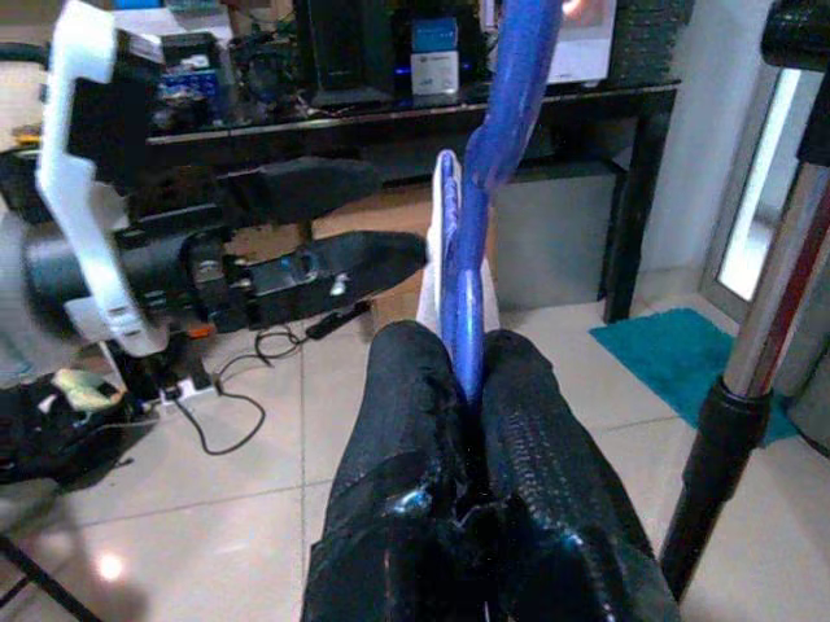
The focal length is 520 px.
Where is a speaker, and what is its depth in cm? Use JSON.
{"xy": [358, 68], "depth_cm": 107.9}
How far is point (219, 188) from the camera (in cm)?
20.4
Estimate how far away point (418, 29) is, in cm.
117.4
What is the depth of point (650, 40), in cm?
111.0
